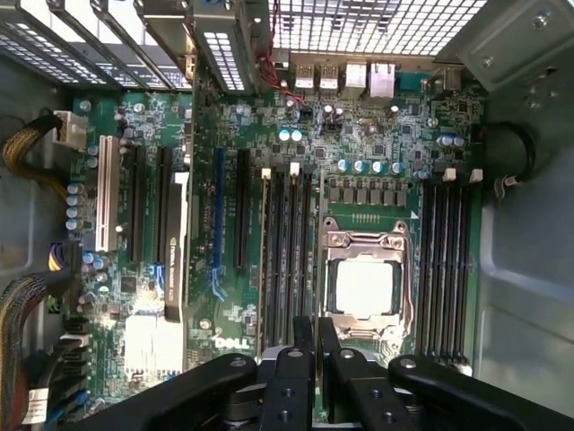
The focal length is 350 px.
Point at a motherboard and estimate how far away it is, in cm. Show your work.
Position in the image: (228, 215)
Edge pixels: (71, 238), (478, 243)
Size in the image = √((478 - 71)² + (243 - 238)²) = 407 px
Physical size ≈ 31.8 cm
Distance from the camera = focal length × physical size / size in the image = 350 × 31.8 / 407 = 27.3 cm
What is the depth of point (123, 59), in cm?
21.8
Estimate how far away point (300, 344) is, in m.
0.12
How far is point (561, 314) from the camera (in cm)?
19.2
